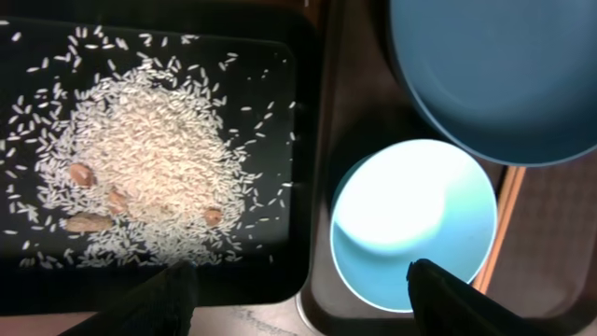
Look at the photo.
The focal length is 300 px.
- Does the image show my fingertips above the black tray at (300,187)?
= no
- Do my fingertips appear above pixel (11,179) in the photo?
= no
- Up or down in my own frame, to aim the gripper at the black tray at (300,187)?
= down
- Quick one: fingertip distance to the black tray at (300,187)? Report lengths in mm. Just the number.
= 131
